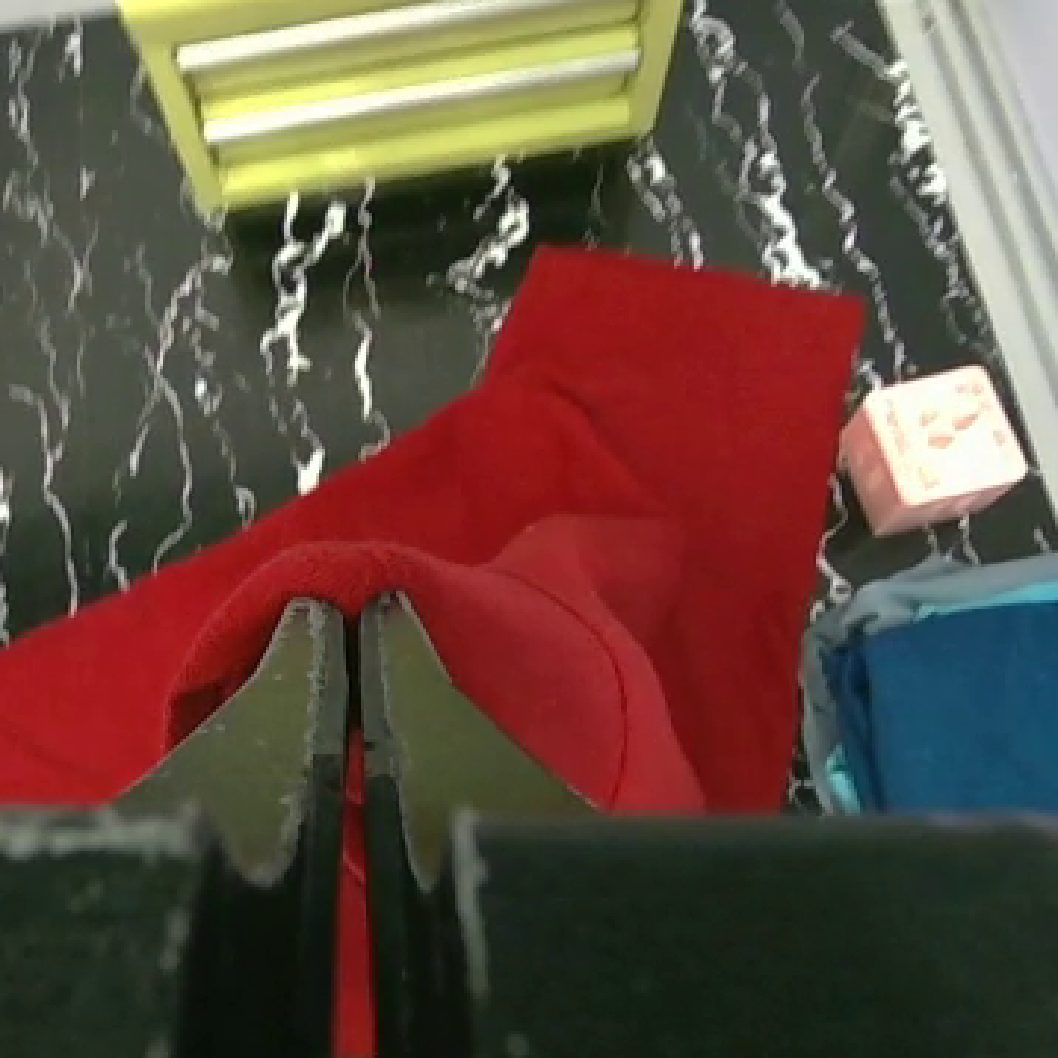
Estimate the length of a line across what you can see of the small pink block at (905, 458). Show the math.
Physical size: about 7.9 cm
Edge pixels: (849, 477), (1009, 423)
Size in the image = sqrt((1009 - 849)^2 + (477 - 423)^2) = 169 px
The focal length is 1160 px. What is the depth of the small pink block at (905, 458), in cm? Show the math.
Depth = focal length * physical size / size in the image = 1160 * 7.9 / 169 = 54.2 cm
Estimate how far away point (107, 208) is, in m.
0.708
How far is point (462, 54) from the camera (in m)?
0.619
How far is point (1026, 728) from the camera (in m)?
0.476
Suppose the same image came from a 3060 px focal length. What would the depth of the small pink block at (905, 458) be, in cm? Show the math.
Depth = focal length * physical size / size in the image = 3060 * 7.9 / 169 = 143.0 cm
